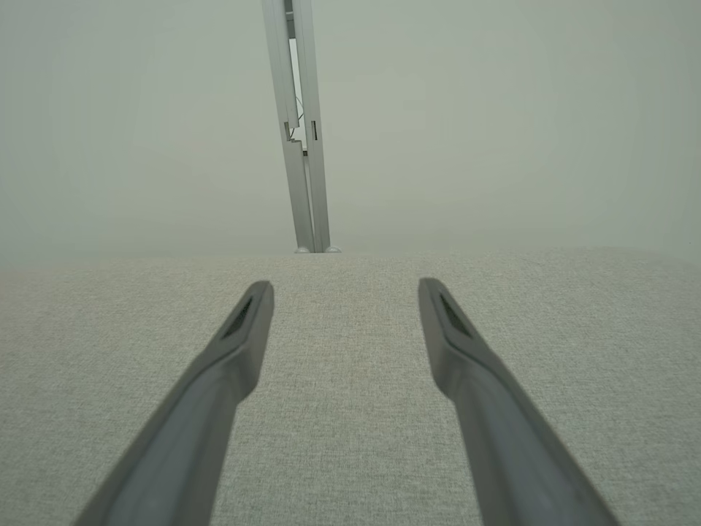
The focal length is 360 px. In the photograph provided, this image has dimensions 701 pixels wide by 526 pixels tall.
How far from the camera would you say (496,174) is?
27.63 inches

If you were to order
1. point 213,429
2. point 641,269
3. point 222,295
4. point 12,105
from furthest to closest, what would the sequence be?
point 12,105
point 641,269
point 222,295
point 213,429

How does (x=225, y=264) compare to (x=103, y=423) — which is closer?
(x=103, y=423)

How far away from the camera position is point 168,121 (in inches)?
27.36

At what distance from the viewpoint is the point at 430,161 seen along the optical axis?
0.70 metres

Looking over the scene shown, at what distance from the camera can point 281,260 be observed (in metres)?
0.47

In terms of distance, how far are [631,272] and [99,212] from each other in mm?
984

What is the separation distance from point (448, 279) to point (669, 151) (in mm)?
585

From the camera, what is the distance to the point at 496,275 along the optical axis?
407mm

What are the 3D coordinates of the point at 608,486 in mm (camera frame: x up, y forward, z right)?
(-123, 200, 142)

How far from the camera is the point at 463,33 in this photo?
0.60 m

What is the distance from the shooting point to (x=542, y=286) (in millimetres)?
380

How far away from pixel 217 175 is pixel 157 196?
6.09 inches

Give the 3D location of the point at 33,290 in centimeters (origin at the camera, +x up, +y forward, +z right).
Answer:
(-3.5, 42.2, -39.7)

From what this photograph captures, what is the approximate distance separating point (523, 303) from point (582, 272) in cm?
11.2

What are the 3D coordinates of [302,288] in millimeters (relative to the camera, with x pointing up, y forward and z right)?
(-28, 386, -51)

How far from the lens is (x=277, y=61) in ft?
2.09

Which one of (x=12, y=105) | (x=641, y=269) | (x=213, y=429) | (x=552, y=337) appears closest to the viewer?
(x=213, y=429)

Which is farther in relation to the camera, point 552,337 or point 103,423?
point 552,337

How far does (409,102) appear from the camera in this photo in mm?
654

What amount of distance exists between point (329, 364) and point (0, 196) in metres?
1.00

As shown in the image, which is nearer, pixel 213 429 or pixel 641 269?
pixel 213 429

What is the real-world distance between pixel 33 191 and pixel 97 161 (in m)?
0.21
